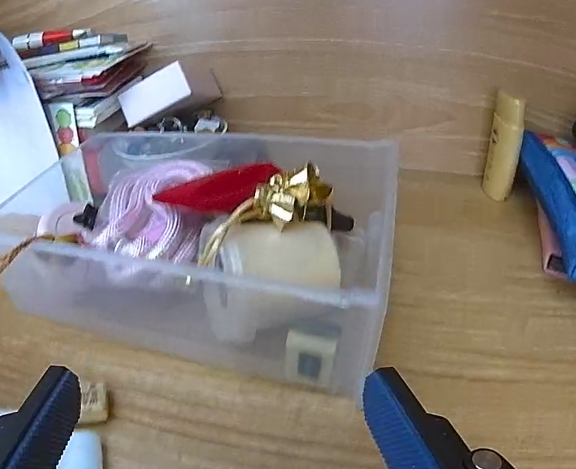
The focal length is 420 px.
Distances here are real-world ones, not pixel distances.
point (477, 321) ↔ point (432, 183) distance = 18.4 cm.
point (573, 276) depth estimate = 23.7 cm.
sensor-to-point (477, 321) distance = 25.3 cm.
